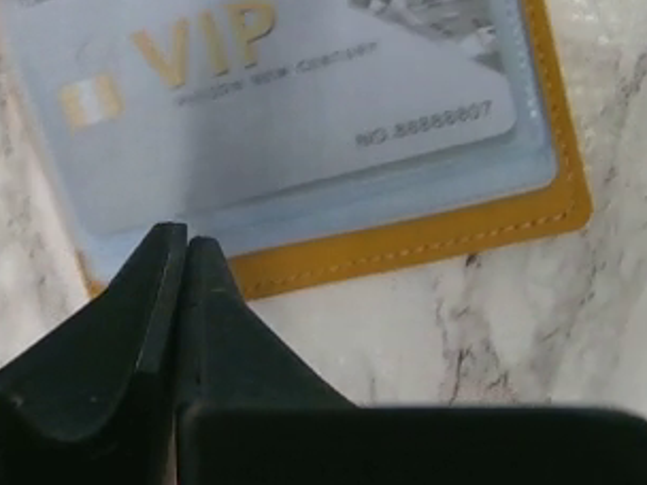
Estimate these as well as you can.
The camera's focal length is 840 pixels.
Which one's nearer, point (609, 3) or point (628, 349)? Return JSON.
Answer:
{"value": "point (609, 3)"}
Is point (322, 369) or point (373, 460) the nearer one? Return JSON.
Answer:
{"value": "point (373, 460)"}
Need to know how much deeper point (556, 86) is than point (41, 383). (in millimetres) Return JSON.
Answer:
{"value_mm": 82}
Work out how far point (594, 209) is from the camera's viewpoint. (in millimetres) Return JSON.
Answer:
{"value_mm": 172}
